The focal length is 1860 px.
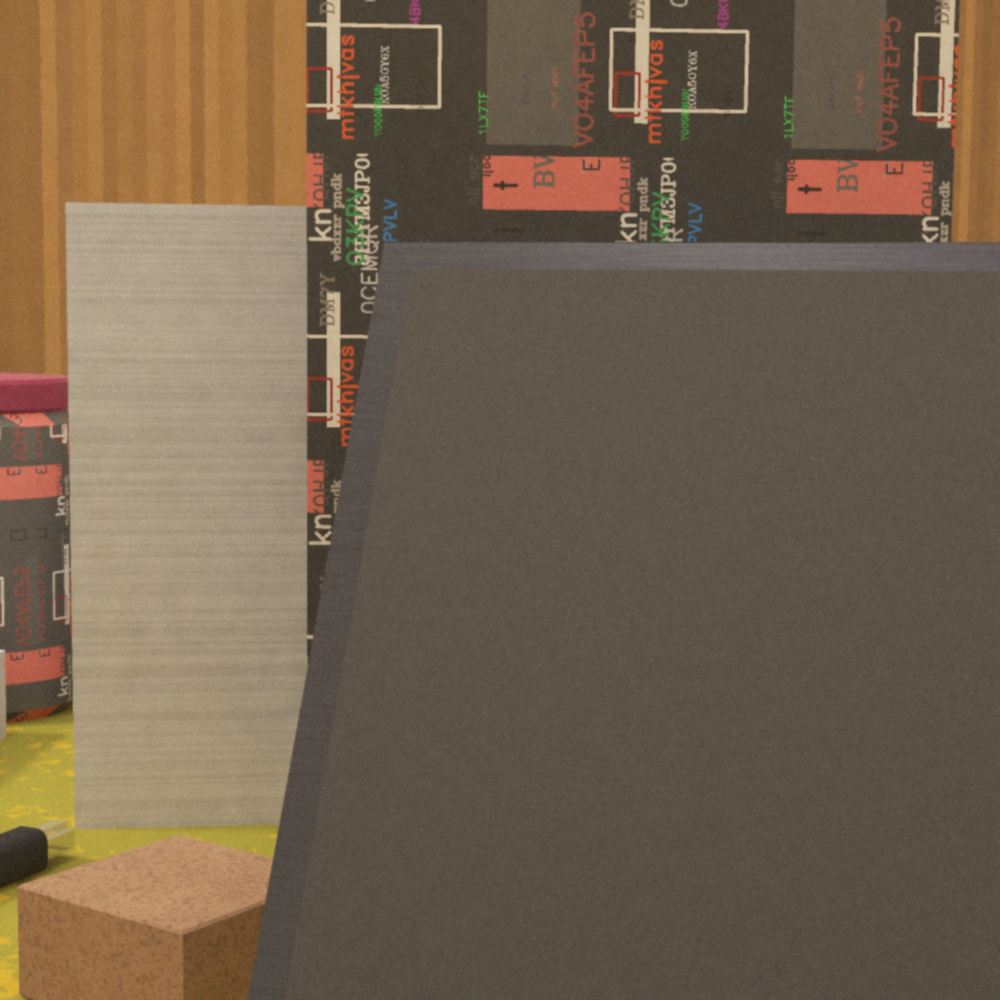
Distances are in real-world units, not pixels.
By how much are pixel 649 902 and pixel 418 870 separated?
0.174 ft

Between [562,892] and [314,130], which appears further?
[314,130]

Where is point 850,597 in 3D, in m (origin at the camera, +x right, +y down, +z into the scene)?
(0.079, 0.022, 0.422)

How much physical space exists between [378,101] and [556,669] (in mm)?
219

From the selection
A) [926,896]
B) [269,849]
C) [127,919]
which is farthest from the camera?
[269,849]

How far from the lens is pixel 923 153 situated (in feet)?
1.898

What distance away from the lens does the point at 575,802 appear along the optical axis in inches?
16.44

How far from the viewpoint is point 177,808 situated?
26.18 inches

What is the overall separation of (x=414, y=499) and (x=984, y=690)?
0.468 feet

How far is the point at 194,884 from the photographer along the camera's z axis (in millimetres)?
501

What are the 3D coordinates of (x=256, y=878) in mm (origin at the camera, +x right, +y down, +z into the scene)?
(-66, 103, 507)

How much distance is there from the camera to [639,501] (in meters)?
0.443

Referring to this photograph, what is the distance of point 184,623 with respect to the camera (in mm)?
658

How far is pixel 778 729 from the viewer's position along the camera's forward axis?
0.414 m

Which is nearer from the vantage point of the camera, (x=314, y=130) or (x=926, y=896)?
(x=926, y=896)

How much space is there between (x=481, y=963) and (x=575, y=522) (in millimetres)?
105

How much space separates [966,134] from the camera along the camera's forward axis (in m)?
5.044

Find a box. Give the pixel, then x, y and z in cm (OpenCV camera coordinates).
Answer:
(145,925), at (-9.0, 10.8, 47.1)
